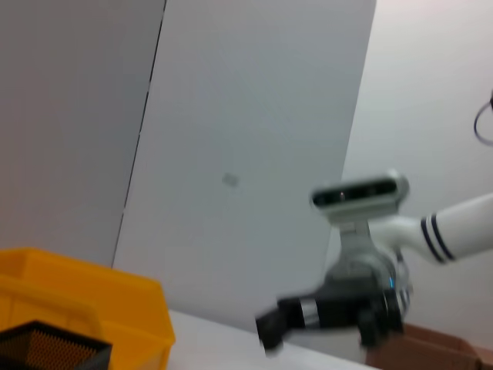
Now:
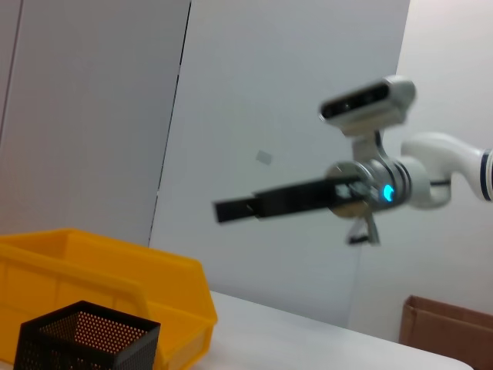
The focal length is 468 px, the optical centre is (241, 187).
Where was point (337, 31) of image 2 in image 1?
[302, 60]
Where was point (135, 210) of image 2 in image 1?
[99, 229]
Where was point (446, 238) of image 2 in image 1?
[411, 260]
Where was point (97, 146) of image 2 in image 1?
[62, 164]
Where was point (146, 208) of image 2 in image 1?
[111, 226]
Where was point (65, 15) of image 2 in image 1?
[33, 35]
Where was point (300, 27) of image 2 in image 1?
[267, 54]
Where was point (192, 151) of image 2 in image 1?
[159, 170]
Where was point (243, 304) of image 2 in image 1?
[205, 323]
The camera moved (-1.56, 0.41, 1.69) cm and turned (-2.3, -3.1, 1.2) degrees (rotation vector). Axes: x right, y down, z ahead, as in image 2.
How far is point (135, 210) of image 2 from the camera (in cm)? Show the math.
Same point in image 1: (99, 229)
Lens distortion: small
With the camera's turn undone = (99, 229) rotated by (2.3, 3.1, -1.2) degrees = (127, 212)
Parallax in x = 127 - 135 = -8 px, too small to triangulate
Estimated depth: about 85.2 cm
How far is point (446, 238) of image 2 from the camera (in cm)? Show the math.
Same point in image 1: (411, 260)
Lens distortion: small
With the camera's turn undone = (411, 260) rotated by (2.3, 3.1, -1.2) degrees = (441, 238)
Parallax in x = 441 - 446 = -5 px, too small to triangulate
Estimated depth: about 251.9 cm
